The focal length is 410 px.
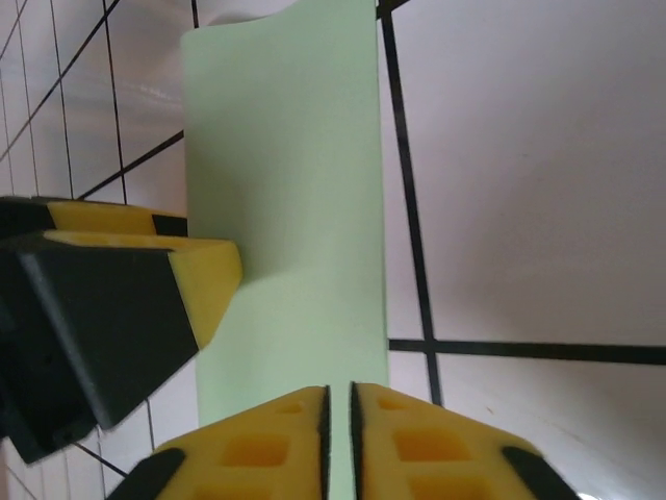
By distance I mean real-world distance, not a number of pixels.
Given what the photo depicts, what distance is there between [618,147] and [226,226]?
5.70 inches

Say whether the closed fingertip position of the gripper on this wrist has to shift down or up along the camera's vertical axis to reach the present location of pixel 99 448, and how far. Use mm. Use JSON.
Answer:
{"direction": "down", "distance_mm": 116}

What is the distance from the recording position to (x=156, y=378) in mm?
127

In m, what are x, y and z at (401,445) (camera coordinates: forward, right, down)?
(0.070, 0.012, 0.033)

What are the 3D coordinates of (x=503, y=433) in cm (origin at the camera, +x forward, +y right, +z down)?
(6.7, 2.8, 2.9)

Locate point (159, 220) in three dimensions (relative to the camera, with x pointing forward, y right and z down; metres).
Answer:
(0.185, -0.078, -0.015)

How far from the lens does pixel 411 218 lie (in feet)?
0.392

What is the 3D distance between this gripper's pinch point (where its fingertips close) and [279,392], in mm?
78

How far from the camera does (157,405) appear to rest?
24.1cm

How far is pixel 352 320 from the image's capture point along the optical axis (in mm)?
137

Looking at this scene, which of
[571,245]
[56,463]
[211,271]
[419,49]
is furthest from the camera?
[56,463]

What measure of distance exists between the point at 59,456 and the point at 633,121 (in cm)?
50.4

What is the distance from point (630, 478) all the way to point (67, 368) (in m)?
0.145

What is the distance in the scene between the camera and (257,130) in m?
0.163

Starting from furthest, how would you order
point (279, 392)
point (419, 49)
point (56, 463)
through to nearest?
point (56, 463), point (279, 392), point (419, 49)

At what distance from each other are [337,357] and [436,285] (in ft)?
0.154

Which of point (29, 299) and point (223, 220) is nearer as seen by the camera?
point (29, 299)

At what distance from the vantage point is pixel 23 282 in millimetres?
107

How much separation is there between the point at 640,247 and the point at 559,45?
48 millimetres

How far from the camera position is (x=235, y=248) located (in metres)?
0.162

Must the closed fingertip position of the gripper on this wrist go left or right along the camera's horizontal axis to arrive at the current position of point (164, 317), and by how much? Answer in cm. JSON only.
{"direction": "left", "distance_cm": 5.3}

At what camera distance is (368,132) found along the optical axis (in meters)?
0.127

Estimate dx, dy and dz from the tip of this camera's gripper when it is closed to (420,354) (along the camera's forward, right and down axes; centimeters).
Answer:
(2.7, 2.4, -0.5)

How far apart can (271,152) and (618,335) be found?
0.410ft

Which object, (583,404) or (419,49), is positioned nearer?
(583,404)

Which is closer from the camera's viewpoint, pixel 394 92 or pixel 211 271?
pixel 394 92

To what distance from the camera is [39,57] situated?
356 millimetres
